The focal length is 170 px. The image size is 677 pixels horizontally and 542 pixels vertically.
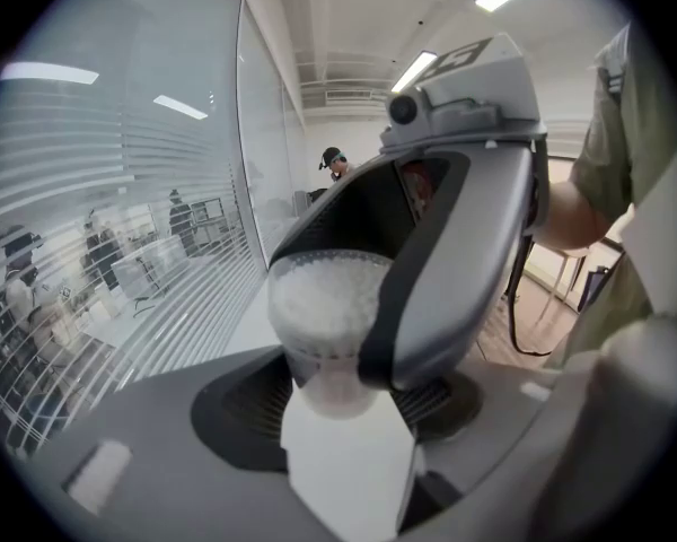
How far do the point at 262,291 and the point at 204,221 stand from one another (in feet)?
1.198

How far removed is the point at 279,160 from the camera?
1191 millimetres

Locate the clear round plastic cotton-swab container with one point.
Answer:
(326,309)

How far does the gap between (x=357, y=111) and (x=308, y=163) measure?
1.651 m

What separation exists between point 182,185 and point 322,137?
4.260 m

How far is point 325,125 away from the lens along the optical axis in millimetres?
3269

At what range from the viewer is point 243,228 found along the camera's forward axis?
2.141 feet

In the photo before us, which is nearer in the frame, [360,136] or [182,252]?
[182,252]

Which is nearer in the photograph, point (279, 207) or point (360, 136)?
point (279, 207)

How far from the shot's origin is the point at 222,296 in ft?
1.601

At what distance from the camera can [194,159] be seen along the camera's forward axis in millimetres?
342

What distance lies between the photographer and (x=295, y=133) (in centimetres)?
196.4

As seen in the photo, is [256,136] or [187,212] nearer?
[187,212]

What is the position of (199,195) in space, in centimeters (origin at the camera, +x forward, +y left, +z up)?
(38.6, 40.9, 21.9)

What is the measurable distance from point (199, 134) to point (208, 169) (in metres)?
0.117

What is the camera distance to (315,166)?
12.095 feet

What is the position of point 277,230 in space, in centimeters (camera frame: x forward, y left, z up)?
(107.0, 40.8, 26.6)

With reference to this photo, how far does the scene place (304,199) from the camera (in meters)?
2.621
